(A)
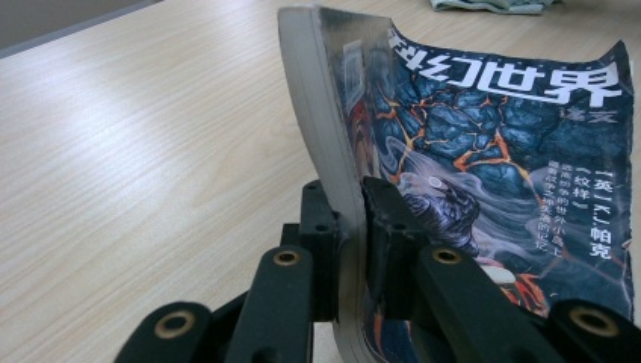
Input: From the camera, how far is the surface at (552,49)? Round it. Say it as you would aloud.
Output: Eleven inches.
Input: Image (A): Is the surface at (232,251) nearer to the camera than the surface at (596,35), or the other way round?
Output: The surface at (232,251).
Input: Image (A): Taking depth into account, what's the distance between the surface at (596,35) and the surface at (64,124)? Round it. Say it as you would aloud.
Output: Nineteen inches.
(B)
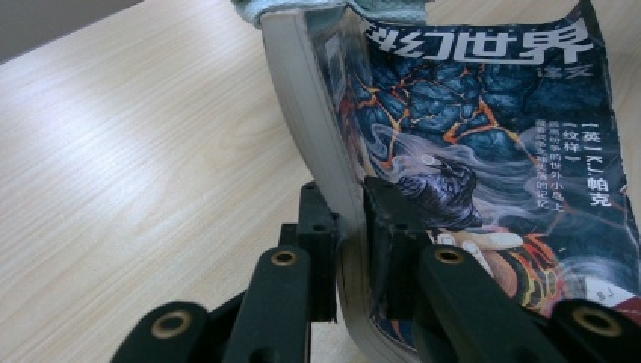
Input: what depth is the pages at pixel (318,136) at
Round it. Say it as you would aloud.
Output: Three inches.
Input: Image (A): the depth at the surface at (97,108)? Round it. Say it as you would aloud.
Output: Eleven inches.
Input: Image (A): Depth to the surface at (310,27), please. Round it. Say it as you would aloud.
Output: Three inches.
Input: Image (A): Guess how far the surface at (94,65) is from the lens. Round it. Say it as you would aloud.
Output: Thirteen inches.
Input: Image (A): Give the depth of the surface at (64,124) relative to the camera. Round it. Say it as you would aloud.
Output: Ten inches.
